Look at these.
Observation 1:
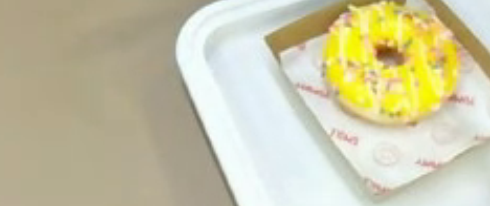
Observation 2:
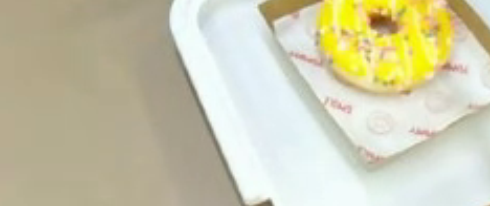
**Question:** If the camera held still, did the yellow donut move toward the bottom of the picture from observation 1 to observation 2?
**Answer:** no

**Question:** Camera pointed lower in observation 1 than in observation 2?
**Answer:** no

